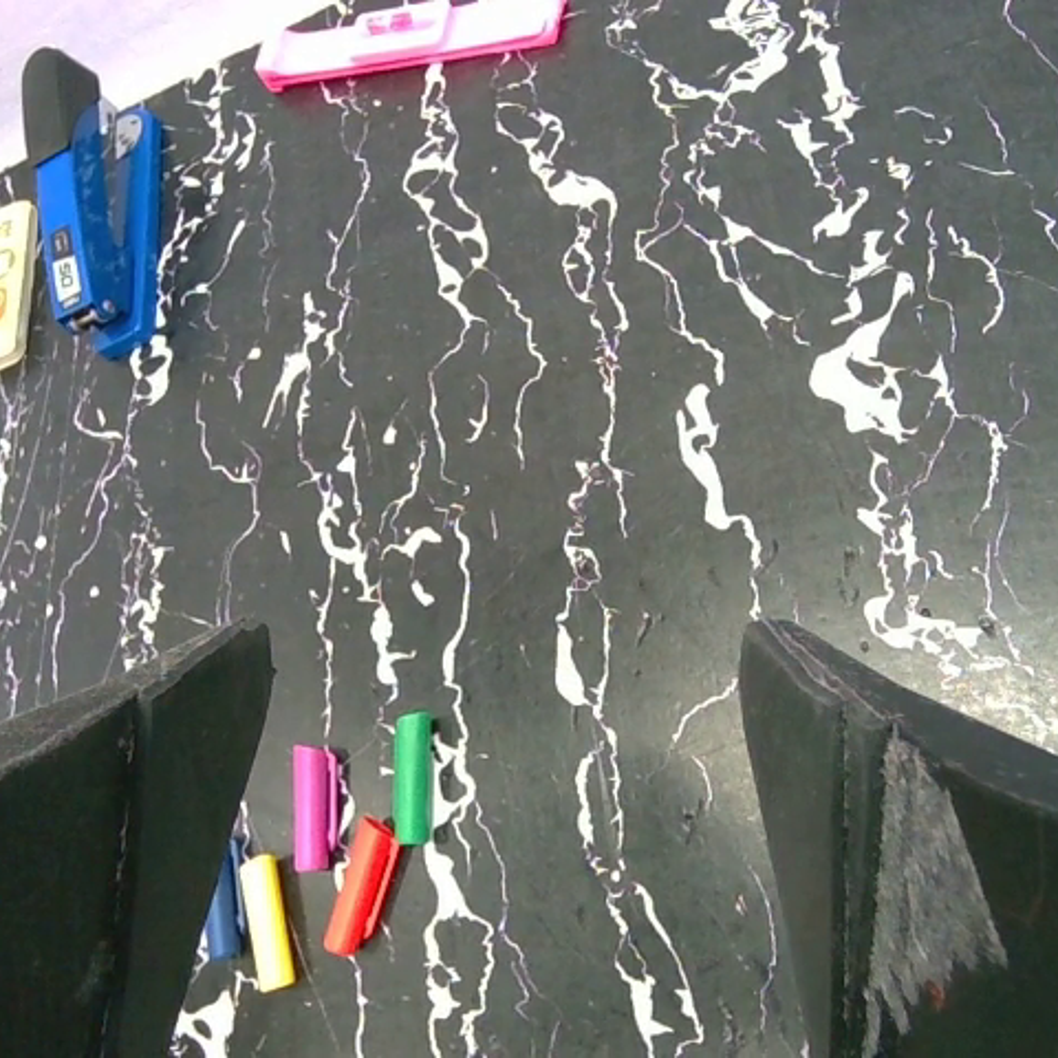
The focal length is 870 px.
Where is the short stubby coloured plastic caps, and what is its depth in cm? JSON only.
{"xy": [413, 776], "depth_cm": 28.3}
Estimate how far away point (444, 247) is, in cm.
35.9
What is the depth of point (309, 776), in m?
0.297
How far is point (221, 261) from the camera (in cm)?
41.0
